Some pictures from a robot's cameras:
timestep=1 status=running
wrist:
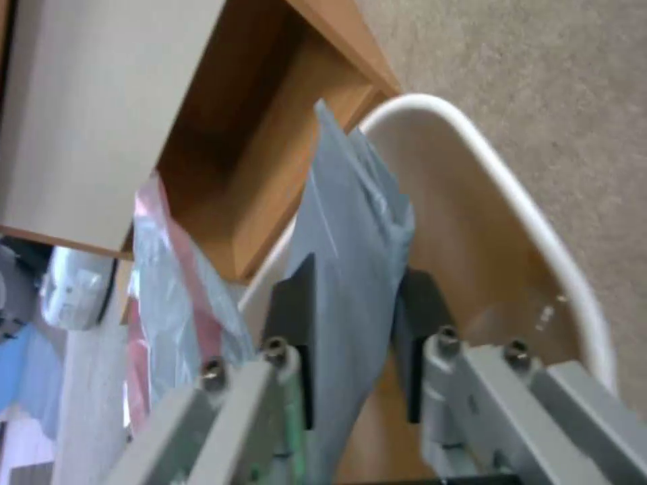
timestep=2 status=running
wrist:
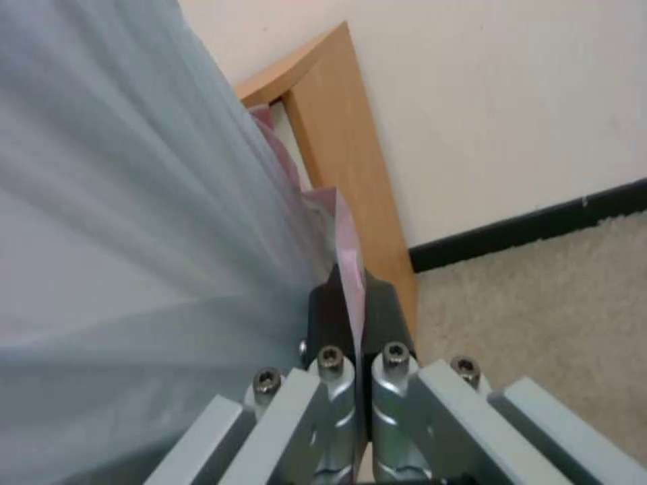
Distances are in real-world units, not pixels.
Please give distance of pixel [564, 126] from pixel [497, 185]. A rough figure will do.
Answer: 14 centimetres
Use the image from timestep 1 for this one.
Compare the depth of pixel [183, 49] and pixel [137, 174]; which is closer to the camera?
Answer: pixel [183, 49]
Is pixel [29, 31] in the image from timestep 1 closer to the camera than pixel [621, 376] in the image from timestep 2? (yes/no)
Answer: yes
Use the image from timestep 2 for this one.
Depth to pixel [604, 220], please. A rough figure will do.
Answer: 67 centimetres
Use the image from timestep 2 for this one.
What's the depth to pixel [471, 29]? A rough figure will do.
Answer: 59 centimetres
